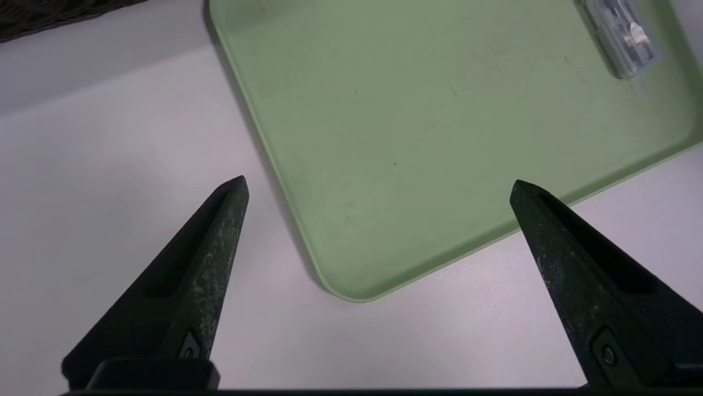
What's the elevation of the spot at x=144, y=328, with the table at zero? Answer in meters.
Its height is 0.198m.
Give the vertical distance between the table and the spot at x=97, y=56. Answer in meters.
Its height is 0.000m.
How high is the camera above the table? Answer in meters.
The camera is at 0.271m.
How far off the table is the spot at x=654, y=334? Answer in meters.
It's 0.212m up.
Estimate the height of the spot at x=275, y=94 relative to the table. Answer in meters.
It's 0.000m up.
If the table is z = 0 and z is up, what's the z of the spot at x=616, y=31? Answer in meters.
It's 0.016m up.
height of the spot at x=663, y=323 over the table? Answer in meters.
Its height is 0.210m.
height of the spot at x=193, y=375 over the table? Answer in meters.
Its height is 0.208m.
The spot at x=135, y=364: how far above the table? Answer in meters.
It's 0.206m up.
